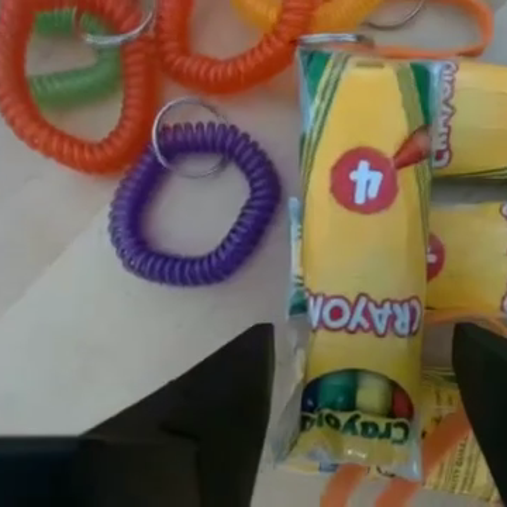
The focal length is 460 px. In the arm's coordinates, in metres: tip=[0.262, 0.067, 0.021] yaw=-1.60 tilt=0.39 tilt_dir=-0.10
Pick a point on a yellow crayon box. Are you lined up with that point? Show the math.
Yellow crayon box: pixel (361, 254)
Spot straight below the gripper: (365, 337)
Error right in the picture ≈ -0.003 m
Error up in the picture ≈ 0.020 m
Picture right, in the arm's axes = (cos(yaw), sin(yaw)) = (cos(-1.60), sin(-1.60)) = (-0.029, -1.000)
Picture up, in the arm's axes = (-sin(yaw), cos(yaw)) = (1.000, -0.029)
Move = error right × picture right + error up × picture up = -0.003 × (-0.029, -1.000) + 0.020 × (1.000, -0.029) = (0.020, 0.002) m
Goal = tip + move = (0.262, 0.067) + (0.020, 0.002) = (0.282, 0.069) m
Distance to move = √(0.020² + 0.002²) = 0.02010 m
Lined up (within 0.02 m)? 0.02010 ≥ 0.02, so no
